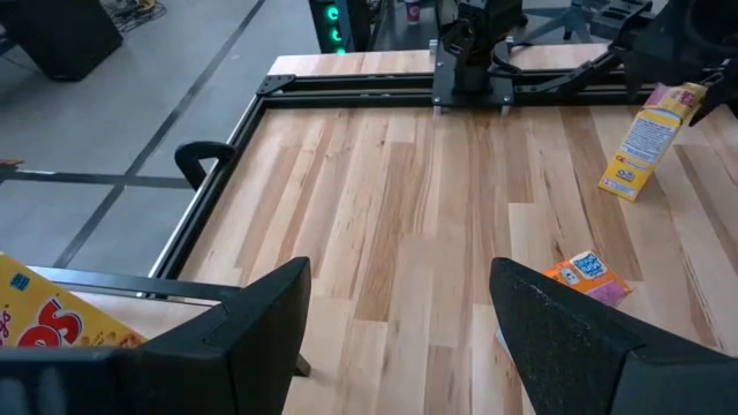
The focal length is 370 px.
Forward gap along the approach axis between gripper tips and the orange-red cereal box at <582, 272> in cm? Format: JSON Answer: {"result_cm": 15.0}
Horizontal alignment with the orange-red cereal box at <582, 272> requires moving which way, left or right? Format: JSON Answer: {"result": "right"}
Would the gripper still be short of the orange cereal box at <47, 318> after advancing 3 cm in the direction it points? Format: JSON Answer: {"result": true}
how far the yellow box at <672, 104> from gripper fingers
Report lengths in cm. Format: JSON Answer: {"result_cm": 41.4}
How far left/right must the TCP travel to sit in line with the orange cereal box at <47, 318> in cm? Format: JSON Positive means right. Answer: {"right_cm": -17.3}
